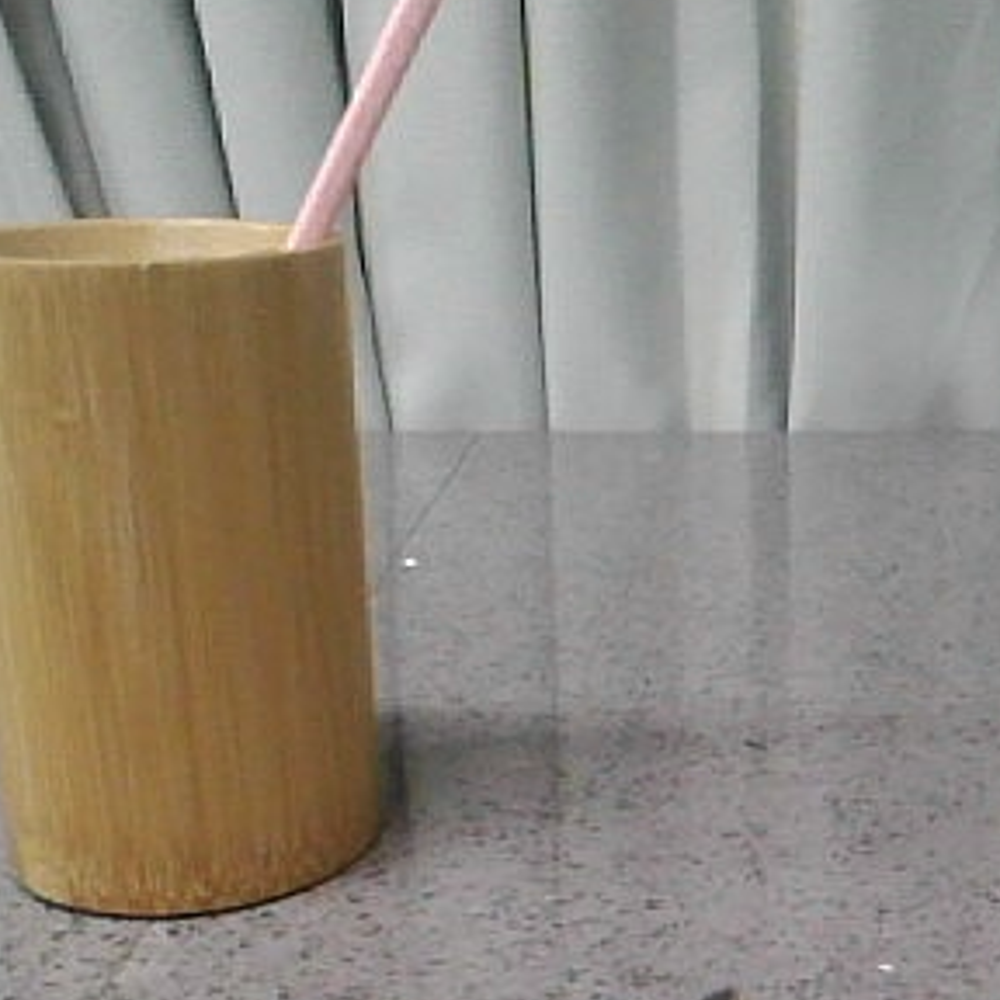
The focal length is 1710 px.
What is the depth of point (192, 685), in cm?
33.1
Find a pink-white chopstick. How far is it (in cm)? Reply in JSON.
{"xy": [397, 46], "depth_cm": 33.2}
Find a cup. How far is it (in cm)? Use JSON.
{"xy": [144, 380], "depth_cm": 30.8}
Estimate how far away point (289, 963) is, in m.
0.333
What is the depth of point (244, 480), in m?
0.322
